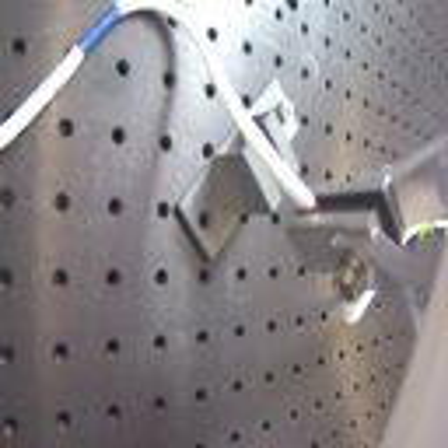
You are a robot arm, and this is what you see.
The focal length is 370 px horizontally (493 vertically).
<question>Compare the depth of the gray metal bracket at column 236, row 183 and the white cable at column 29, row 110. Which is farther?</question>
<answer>gray metal bracket</answer>
